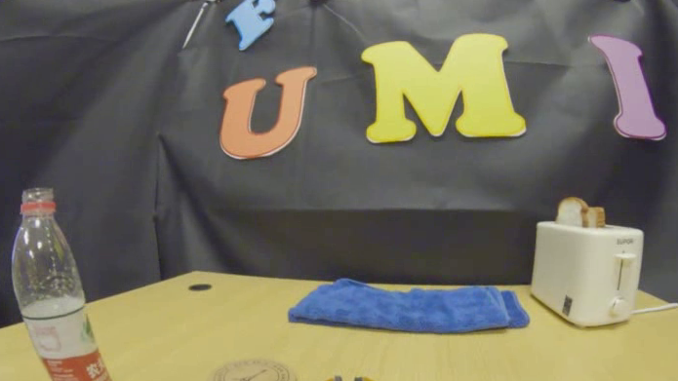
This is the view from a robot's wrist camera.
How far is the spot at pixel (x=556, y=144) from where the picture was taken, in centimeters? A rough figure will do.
57 cm or so.
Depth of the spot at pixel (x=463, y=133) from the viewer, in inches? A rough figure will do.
Maybe 26 in.
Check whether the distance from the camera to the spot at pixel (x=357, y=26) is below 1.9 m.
Yep
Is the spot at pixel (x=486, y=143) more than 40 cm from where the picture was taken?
Yep
